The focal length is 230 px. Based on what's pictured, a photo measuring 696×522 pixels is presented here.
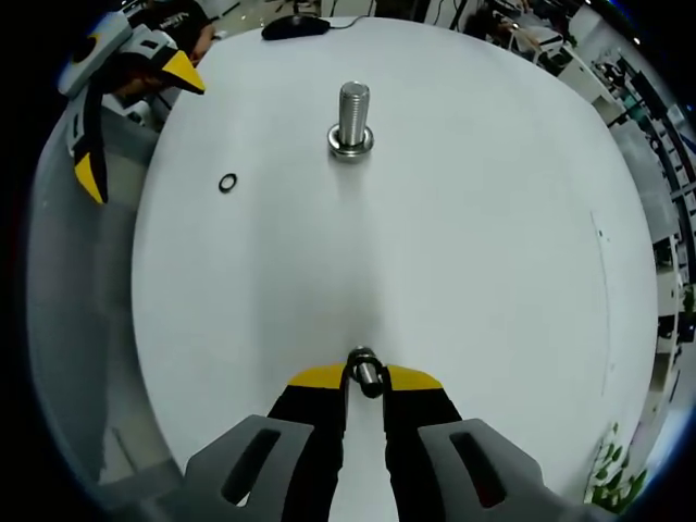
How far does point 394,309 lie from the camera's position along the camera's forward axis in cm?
15.5

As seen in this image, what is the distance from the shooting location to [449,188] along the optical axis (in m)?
0.174

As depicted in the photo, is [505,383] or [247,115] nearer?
[505,383]

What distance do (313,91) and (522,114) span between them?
285mm

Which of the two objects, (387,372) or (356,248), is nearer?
(387,372)

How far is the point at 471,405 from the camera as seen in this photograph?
0.475ft

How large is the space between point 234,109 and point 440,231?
241mm

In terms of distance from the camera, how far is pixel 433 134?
7.25 inches

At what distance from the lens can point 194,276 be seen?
148mm

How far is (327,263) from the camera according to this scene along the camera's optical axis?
157mm

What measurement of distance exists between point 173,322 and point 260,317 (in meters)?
0.084

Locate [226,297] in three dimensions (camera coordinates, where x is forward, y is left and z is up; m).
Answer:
(0.148, 0.094, -0.023)

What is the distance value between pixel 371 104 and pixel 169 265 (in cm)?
23.7

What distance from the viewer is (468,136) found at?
0.616ft

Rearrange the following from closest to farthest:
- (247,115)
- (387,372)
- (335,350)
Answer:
(387,372) < (335,350) < (247,115)

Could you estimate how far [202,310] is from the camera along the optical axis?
145 mm

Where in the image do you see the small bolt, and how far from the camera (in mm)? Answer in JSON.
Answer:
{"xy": [362, 368], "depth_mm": 127}

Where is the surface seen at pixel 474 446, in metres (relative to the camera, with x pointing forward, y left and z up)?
(0.044, -0.033, -0.051)
